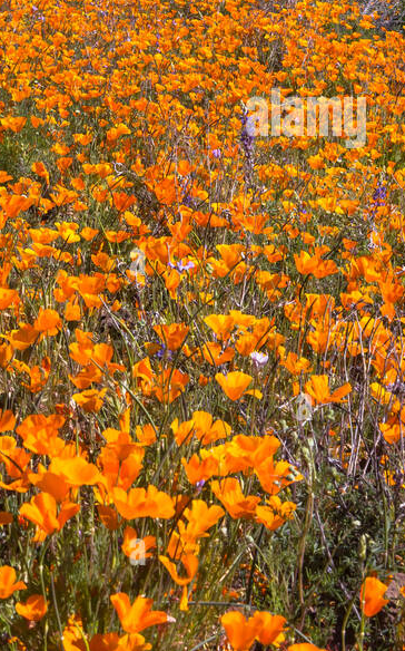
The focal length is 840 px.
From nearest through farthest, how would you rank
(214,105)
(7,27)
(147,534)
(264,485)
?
(264,485) → (147,534) → (214,105) → (7,27)

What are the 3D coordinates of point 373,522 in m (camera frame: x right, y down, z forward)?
(0.39, 0.43, 1.98)

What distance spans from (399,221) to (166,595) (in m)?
1.90

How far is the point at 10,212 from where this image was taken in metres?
2.79

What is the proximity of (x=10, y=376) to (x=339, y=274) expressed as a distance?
1282mm

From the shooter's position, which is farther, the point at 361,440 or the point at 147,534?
the point at 361,440

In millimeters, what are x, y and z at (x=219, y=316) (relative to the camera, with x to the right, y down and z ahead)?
(44, -27, 2073)

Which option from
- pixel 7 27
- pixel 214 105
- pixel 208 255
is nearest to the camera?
pixel 208 255

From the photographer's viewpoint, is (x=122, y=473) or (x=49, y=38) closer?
(x=122, y=473)

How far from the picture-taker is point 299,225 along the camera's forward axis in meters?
3.41

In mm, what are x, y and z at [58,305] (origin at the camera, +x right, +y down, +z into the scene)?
(-440, -71, 2715)

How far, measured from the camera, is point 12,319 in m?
2.68

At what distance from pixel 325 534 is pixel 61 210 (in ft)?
7.60

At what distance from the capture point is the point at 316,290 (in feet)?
9.59

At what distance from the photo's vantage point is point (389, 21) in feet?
25.6

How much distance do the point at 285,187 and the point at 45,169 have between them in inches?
43.0

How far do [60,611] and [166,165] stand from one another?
2.25 metres

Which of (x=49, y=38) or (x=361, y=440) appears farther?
(x=49, y=38)

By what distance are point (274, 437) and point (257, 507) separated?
0.12 m

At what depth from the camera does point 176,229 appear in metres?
2.52

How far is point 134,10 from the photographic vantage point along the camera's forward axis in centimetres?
746

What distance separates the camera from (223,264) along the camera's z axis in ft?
8.27

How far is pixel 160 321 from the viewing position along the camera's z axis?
8.34ft
